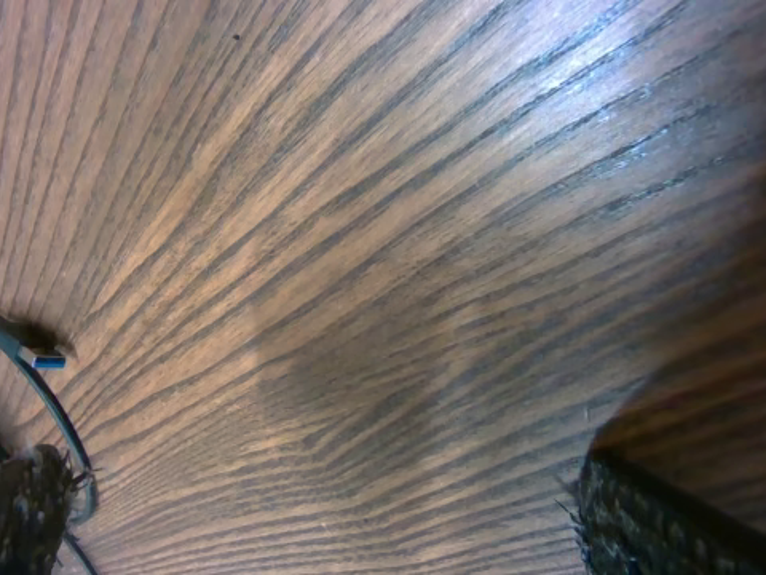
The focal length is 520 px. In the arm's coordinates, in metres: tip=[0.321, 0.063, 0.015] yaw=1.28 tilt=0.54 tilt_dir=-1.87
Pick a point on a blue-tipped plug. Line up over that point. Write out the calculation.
Blue-tipped plug: pixel (47, 355)
Spot straight below the gripper: (397, 397)
Offset right in the image ≈ -0.155 m
Offset up in the image ≈ -0.041 m (measured parallel to the ground, though from here the point appears above the landing spot)
Image right, in the arm's axes = (cos(yaw), sin(yaw)) = (cos(1.28), sin(1.28)) = (0.287, 0.958)
Image up, in the arm's axes = (-sin(yaw), cos(yaw)) = (-0.958, 0.287)
Move = offset right × image right + offset up × image up = -0.155 × (0.287, 0.958) + (-0.041) × (-0.958, 0.287) = (-0.005, -0.160) m
Target = tip + move = (0.321, 0.063) + (-0.005, -0.160) = (0.316, -0.097) m
Length of the move = √((-0.005)² + (-0.160)²) = 0.160 m
Lined up before moving (within 0.02 m)? 0.160 ≥ 0.02, so no
